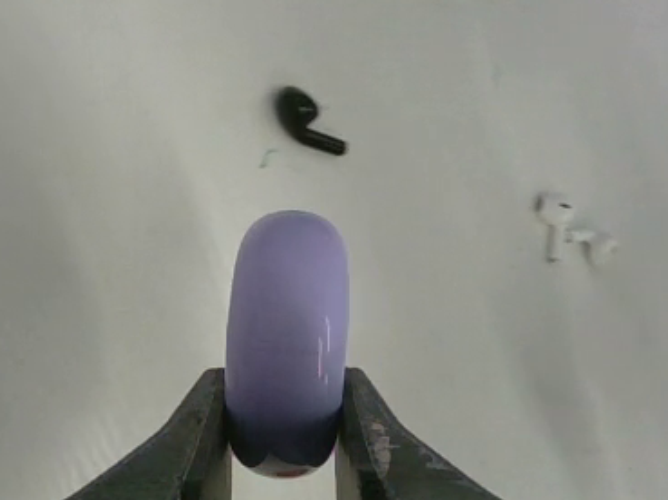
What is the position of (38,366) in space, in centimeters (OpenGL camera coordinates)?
(-8.1, -3.2, -18.7)

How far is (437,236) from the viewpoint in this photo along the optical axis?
0.29 meters

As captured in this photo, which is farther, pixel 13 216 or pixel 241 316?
pixel 13 216

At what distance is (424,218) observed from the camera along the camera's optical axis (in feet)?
0.94

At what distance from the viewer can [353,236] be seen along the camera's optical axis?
263 mm

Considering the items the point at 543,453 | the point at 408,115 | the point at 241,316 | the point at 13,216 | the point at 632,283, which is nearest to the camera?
the point at 241,316

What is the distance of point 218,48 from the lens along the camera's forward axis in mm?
239

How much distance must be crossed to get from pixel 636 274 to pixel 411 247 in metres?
0.16

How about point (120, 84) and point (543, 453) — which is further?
point (543, 453)

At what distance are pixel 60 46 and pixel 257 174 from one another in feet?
0.24

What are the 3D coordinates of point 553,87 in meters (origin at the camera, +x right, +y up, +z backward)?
(0.106, 0.079, -0.356)

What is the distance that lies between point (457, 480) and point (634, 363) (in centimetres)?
31.0

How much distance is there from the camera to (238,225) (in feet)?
0.77

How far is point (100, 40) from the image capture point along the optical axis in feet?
0.70

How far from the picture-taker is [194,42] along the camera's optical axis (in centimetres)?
23.3

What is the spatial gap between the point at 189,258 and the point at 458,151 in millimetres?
137

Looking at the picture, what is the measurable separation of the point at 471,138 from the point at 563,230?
0.221ft

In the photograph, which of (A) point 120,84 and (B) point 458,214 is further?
(B) point 458,214

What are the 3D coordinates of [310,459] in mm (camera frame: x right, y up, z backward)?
(-4, -34, -114)

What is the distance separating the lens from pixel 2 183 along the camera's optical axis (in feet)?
0.62

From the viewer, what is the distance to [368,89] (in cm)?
27.9

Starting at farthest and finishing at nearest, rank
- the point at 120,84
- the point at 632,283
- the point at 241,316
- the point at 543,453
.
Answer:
the point at 632,283 > the point at 543,453 > the point at 120,84 > the point at 241,316

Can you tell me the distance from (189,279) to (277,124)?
66 millimetres
